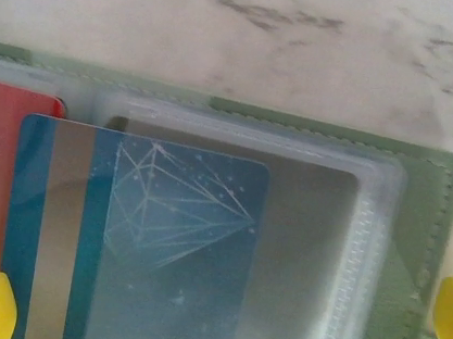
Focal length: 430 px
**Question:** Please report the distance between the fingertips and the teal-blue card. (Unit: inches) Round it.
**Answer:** 1 inch

